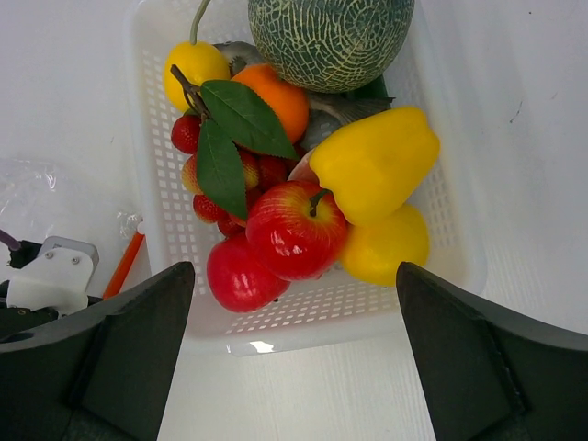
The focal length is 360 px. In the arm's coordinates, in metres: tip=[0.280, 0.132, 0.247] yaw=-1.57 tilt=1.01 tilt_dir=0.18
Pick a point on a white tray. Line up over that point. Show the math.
White tray: pixel (335, 308)
Where the gripper would land: (347, 268)
Offset right in the picture ~ -0.010 m
Offset up in the picture ~ -0.032 m
Picture right, in the arm's axes = (cos(yaw), sin(yaw)) = (cos(-1.57), sin(-1.57)) = (0.001, -1.000)
Picture up, in the arm's axes = (-sin(yaw), cos(yaw)) = (1.000, 0.001)
Move = offset right * picture right + offset up * picture up = -0.010 * (0.001, -1.000) + (-0.032) * (1.000, 0.001) = (-0.032, 0.010) m
Target = tip + move = (0.280, 0.132) + (-0.032, 0.010) = (0.248, 0.142) m
Length of the move = sqrt((-0.032)**2 + 0.010**2) = 0.034 m
Lined up to begin with (within 0.02 m)? 0.034 >= 0.02, so no
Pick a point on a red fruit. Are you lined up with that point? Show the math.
Red fruit: pixel (243, 285)
Where the gripper would land: (347, 268)
Offset right in the picture ~ -0.089 m
Offset up in the picture ~ -0.014 m
Picture right, in the arm's axes = (cos(yaw), sin(yaw)) = (cos(-1.57), sin(-1.57)) = (0.001, -1.000)
Picture up, in the arm's axes = (-sin(yaw), cos(yaw)) = (1.000, 0.001)
Move = offset right * picture right + offset up * picture up = -0.089 * (0.001, -1.000) + (-0.014) * (1.000, 0.001) = (-0.014, 0.089) m
Target = tip + move = (0.280, 0.132) + (-0.014, 0.089) = (0.266, 0.221) m
Length of the move = sqrt((-0.014)**2 + 0.089**2) = 0.090 m
Lined up (within 0.02 m)? 0.090 >= 0.02, so no
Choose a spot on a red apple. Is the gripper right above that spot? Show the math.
Red apple: pixel (297, 225)
Where the gripper would land: (347, 268)
Offset right in the picture ~ -0.030 m
Offset up in the picture ~ 0.033 m
Picture right, in the arm's axes = (cos(yaw), sin(yaw)) = (cos(-1.57), sin(-1.57)) = (0.001, -1.000)
Picture up, in the arm's axes = (-sin(yaw), cos(yaw)) = (1.000, 0.001)
Move = offset right * picture right + offset up * picture up = -0.030 * (0.001, -1.000) + 0.033 * (1.000, 0.001) = (0.033, 0.030) m
Target = tip + move = (0.280, 0.132) + (0.033, 0.030) = (0.313, 0.162) m
Length of the move = sqrt(0.033**2 + 0.030**2) = 0.045 m
Lined up (within 0.02 m)? 0.045 >= 0.02, so no
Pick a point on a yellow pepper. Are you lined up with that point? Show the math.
Yellow pepper: pixel (374, 161)
Where the gripper would land: (347, 268)
Offset right in the picture ~ 0.029 m
Offset up in the picture ~ 0.073 m
Picture right, in the arm's axes = (cos(yaw), sin(yaw)) = (cos(-1.57), sin(-1.57)) = (0.001, -1.000)
Picture up, in the arm's axes = (-sin(yaw), cos(yaw)) = (1.000, 0.001)
Move = offset right * picture right + offset up * picture up = 0.029 * (0.001, -1.000) + 0.073 * (1.000, 0.001) = (0.073, -0.029) m
Target = tip + move = (0.280, 0.132) + (0.073, -0.029) = (0.353, 0.103) m
Length of the move = sqrt(0.073**2 + (-0.029)**2) = 0.079 m
Lined up (within 0.02 m)? 0.079 >= 0.02, so no
